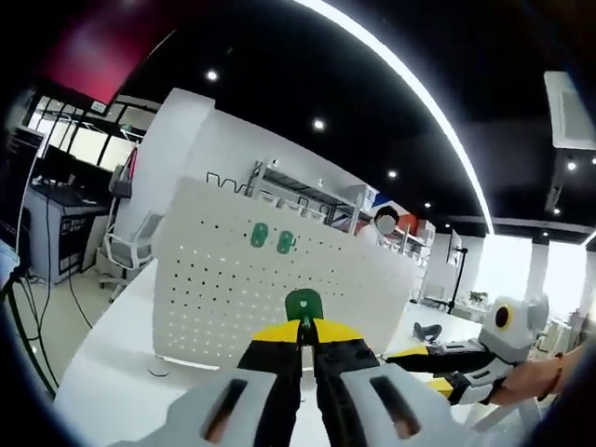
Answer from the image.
Question: Between the surface at (214,250) and the surface at (305,246), which is at greater depth? Tell me briefly.
Answer: Looks like the surface at (305,246).

Question: what is distance of the surface at (302,302) to the camera
Use metres. Roughly is fine. Tell me briefly.
Answer: 0.13 m.

Question: Compared with the surface at (467,199), is the surface at (227,361) farther from the camera? Write 1 for yes and 0 for no.
Answer: 0

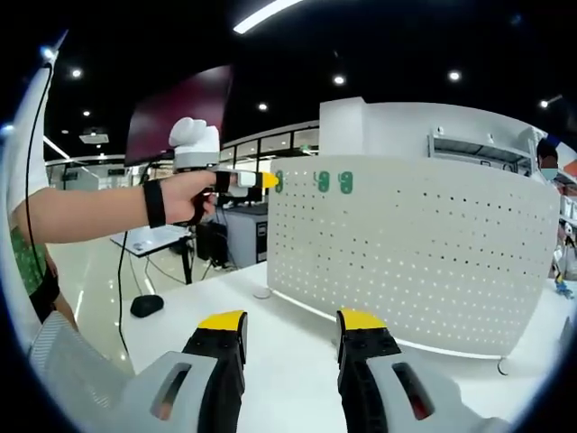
Question: Between the surface at (140,204) and the surface at (382,106), which is at greater depth? Tell me briefly.
Answer: Looks like the surface at (382,106).

Question: what is distance of the surface at (425,328) to the camera
Use metres. Roughly is fine. Tell me briefly.
Answer: 0.27 m.

Question: Compared with the surface at (224,237), is the surface at (247,186) farther from the camera? Write 1 for yes and 0 for no.
Answer: 0

